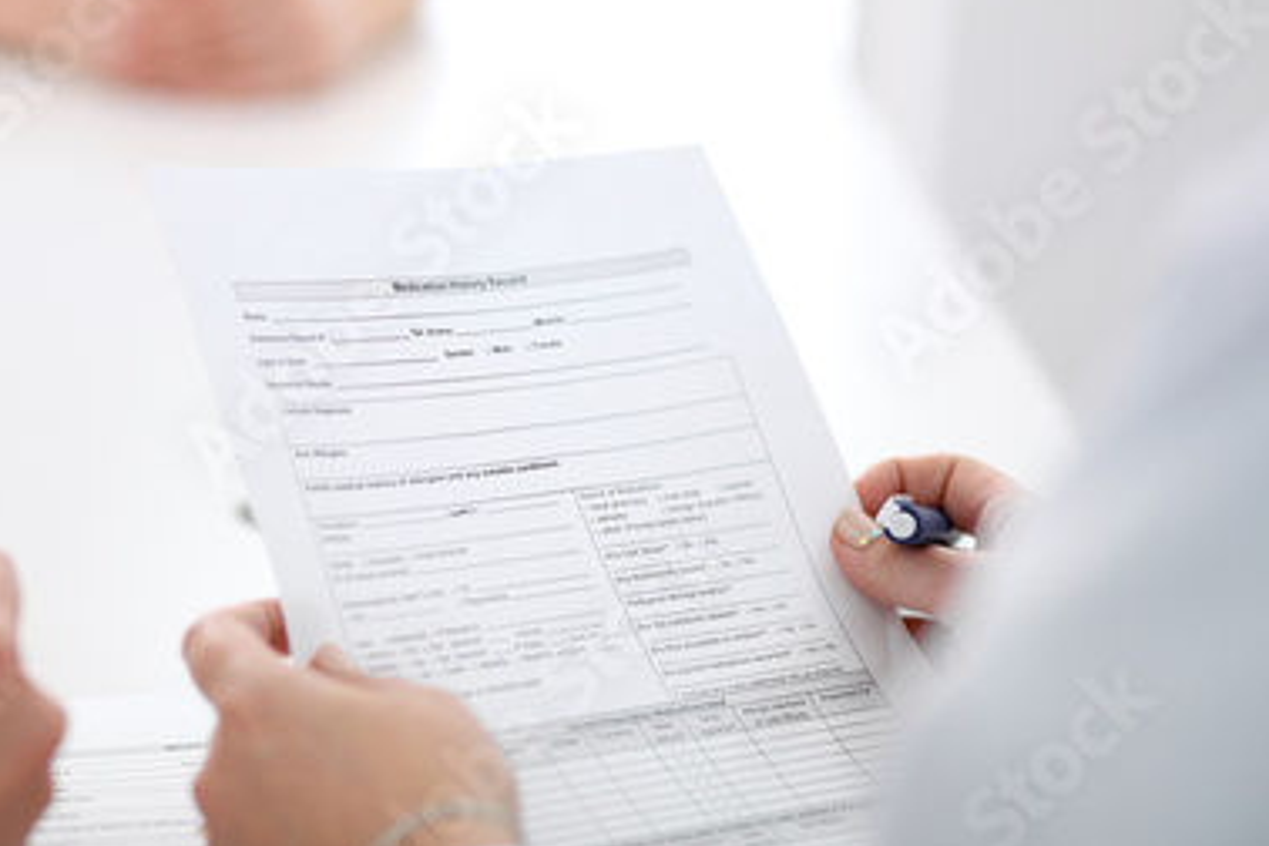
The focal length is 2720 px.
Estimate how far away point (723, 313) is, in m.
1.058
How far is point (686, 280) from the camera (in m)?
1.063
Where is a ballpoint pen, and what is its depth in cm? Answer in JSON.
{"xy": [911, 525], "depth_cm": 100.1}
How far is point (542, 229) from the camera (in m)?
1.078
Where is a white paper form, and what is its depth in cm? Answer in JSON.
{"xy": [88, 767], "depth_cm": 101.8}
